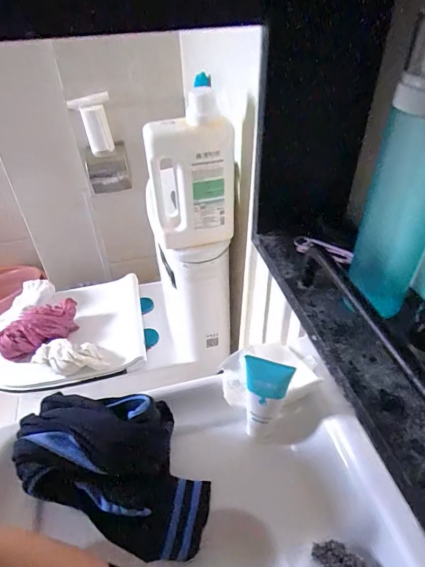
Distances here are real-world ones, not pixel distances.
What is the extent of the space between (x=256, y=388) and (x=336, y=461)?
13.5cm

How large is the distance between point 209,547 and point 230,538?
2.7cm

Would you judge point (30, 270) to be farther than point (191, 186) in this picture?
Yes

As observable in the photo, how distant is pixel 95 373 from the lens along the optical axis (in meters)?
1.002

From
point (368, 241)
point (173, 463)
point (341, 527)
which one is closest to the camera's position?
point (368, 241)

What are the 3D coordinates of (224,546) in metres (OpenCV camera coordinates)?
(0.015, 0.327, 0.472)

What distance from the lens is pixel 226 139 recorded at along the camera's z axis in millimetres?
662

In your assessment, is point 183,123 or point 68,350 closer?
point 183,123

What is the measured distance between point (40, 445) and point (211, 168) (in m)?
0.508

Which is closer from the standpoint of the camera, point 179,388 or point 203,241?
point 179,388

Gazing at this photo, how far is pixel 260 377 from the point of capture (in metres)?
0.456

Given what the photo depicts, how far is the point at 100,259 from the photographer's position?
5.383ft

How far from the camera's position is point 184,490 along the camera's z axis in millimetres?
490

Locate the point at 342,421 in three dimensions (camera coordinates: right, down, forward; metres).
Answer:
(0.163, 0.173, 0.477)

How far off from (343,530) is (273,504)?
0.089 metres

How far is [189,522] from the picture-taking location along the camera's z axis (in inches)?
18.87

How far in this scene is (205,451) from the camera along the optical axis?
53.3 cm

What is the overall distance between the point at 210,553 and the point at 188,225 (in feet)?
1.766

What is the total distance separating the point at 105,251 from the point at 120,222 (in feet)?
0.605

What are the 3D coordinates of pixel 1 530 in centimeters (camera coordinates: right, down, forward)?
(-15.9, 18.6, 28.5)

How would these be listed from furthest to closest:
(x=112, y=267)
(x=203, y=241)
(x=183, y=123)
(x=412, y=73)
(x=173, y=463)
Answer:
(x=112, y=267) > (x=203, y=241) > (x=183, y=123) > (x=173, y=463) > (x=412, y=73)

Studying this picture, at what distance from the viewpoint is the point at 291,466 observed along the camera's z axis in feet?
1.645

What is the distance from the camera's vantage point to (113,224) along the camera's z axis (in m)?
1.505
